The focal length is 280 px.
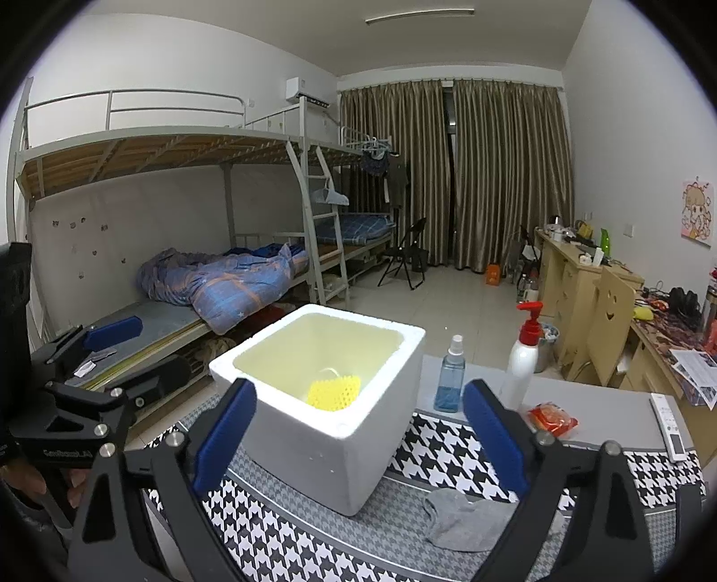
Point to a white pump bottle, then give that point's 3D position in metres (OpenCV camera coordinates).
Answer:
(521, 357), at (0.198, 0.064, 0.289)

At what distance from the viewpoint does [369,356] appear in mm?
345

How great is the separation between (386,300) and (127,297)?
7.814 ft

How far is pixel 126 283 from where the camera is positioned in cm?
154.0

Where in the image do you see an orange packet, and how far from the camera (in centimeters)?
(554, 419), 31.0 centimeters

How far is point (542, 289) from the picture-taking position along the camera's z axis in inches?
88.74

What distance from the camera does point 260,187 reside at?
8.733ft

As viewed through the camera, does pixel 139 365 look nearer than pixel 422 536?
No

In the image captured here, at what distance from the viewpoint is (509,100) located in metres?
2.431

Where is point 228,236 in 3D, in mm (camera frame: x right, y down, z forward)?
(-1275, -672, 2412)

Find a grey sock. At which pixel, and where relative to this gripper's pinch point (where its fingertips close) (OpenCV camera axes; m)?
(471, 519), offset (0.123, 0.200, 0.086)

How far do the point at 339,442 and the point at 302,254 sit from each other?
194.4 cm

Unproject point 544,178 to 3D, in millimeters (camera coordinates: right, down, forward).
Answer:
(2377, -1619, 2659)

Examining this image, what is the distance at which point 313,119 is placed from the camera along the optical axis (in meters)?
3.119

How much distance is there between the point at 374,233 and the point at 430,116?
1.886 m

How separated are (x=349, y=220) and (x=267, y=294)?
7.793ft

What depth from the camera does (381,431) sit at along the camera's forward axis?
0.235 m

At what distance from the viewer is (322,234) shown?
3291mm

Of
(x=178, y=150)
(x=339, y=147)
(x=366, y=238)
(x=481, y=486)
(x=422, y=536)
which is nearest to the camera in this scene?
(x=422, y=536)

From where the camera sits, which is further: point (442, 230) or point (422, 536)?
point (442, 230)

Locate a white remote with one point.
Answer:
[669, 425]

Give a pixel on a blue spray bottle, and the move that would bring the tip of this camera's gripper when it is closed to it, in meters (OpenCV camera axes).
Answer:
(450, 378), offset (0.131, 0.071, 0.243)
